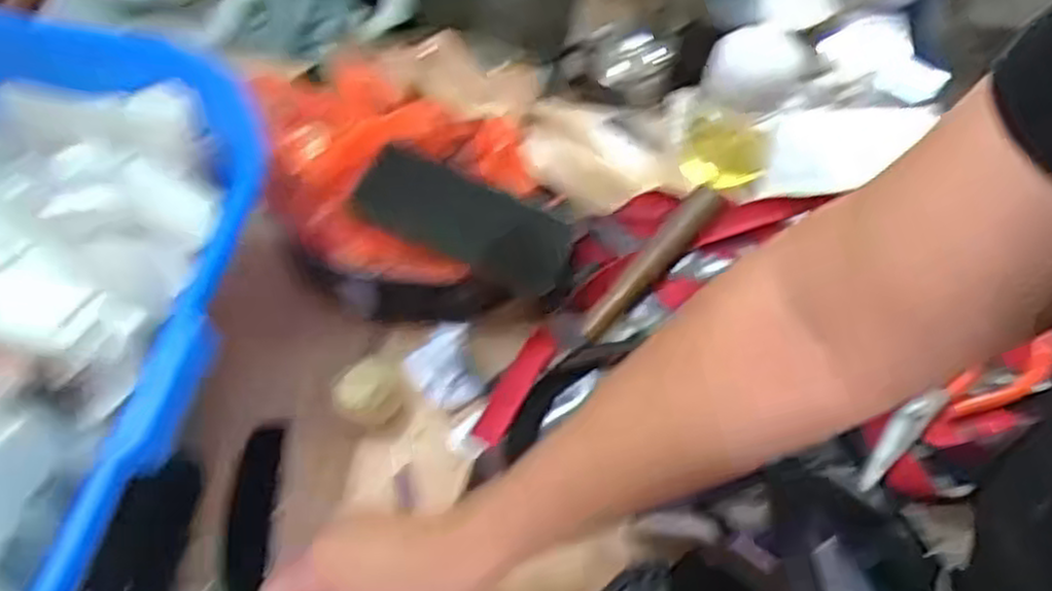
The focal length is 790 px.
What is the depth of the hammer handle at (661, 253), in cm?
58.9
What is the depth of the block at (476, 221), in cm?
58.5
